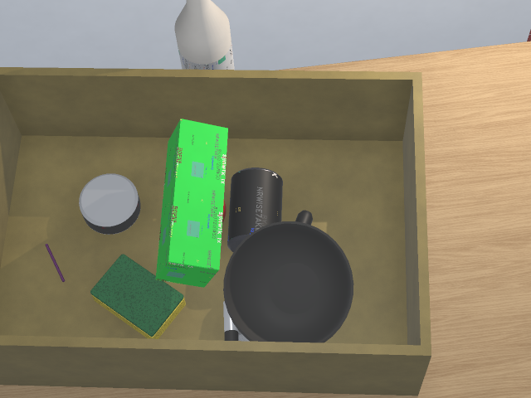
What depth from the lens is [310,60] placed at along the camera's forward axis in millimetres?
2192

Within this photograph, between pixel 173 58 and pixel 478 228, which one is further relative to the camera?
pixel 173 58

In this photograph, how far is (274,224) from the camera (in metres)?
1.351

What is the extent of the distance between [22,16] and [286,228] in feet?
2.793

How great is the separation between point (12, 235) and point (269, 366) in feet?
1.495

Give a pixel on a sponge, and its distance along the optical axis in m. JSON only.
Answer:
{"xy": [138, 298], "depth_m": 1.444}

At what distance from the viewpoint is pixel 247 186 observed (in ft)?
4.821

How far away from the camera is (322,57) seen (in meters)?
2.189

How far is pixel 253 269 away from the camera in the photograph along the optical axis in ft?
4.556

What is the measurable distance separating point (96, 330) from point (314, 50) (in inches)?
36.07

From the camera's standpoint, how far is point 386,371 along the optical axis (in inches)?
51.83

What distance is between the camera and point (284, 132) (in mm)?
1565

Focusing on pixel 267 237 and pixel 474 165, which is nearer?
pixel 267 237

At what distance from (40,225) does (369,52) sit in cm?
91.8

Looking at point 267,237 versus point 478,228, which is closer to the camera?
point 267,237

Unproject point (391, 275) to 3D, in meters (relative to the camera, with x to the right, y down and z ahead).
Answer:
(0.176, 0.107, 1.480)

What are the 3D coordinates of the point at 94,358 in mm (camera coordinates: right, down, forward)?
(-213, 198, 1312)

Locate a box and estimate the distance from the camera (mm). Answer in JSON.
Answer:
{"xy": [192, 204], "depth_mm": 1371}

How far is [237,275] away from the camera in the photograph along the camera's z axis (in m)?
1.375
